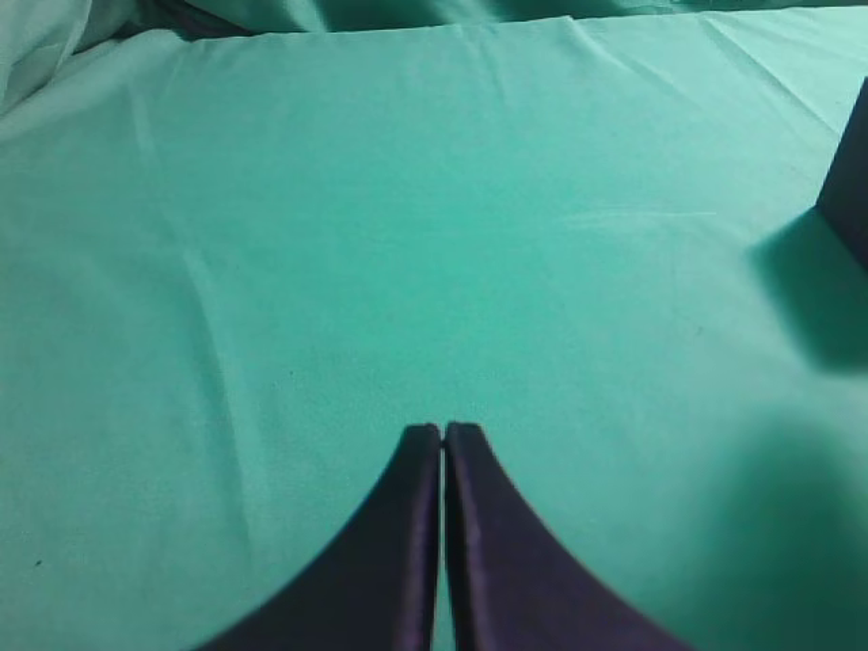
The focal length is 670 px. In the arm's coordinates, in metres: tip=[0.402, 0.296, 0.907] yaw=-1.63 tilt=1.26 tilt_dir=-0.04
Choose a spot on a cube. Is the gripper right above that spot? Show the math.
Cube: pixel (852, 178)
Spot straight below the gripper: below the image
Offset right in the image ≈ 0.208 m
Offset up in the image ≈ 0.238 m
Image right, in the arm's axes = (cos(yaw), sin(yaw)) = (cos(-1.63), sin(-1.63)) = (-0.059, -0.998)
Image up, in the arm's axes = (-sin(yaw), cos(yaw)) = (0.998, -0.059)
Move = offset right * image right + offset up * image up = 0.208 * (-0.059, -0.998) + 0.238 * (0.998, -0.059) = (0.225, -0.222) m
Goal = tip + move = (0.402, 0.296) + (0.225, -0.222) = (0.627, 0.074) m
Length of the move = sqrt(0.225^2 + (-0.222)^2) = 0.316 m
Lined up (within 0.02 m)? 0.316 >= 0.02, so no
